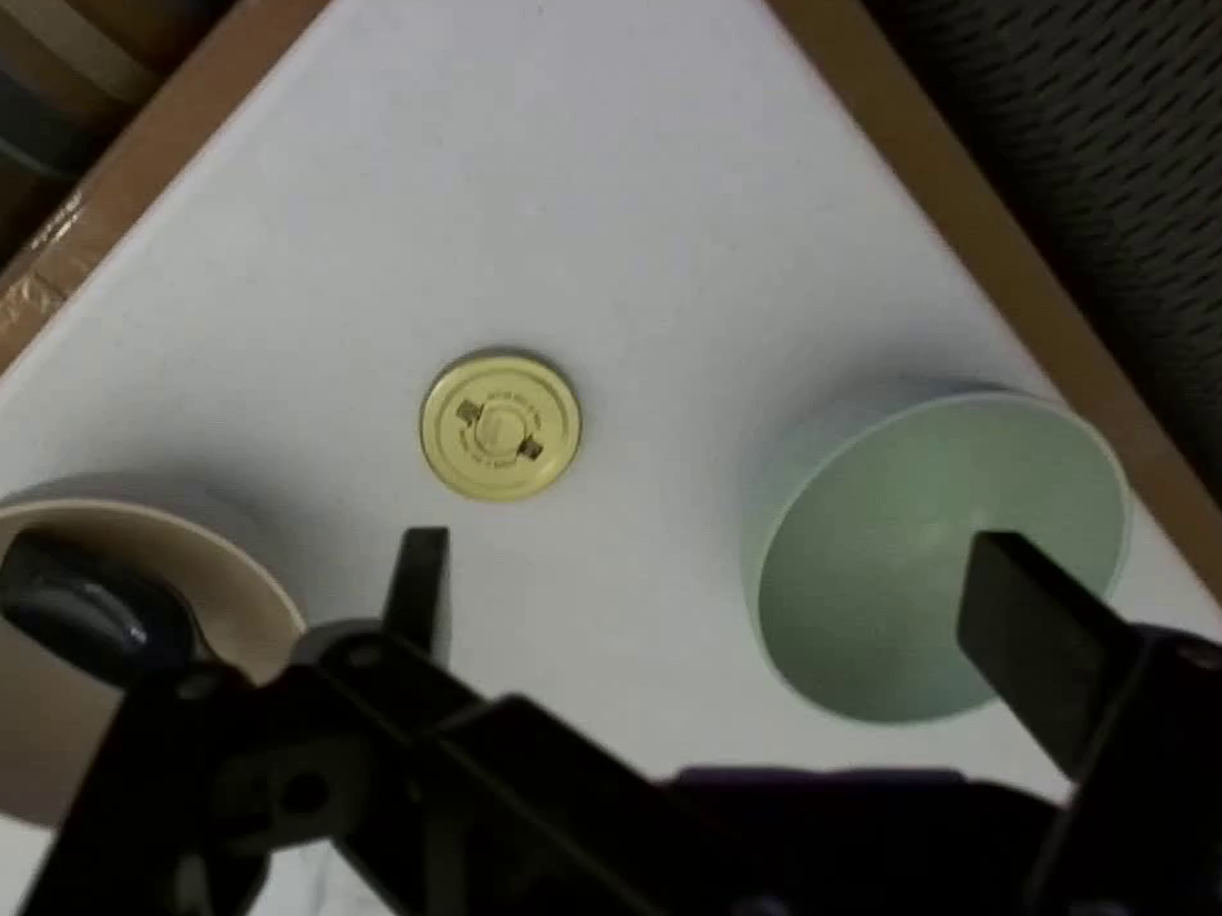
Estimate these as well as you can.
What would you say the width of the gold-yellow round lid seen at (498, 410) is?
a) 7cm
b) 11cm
a

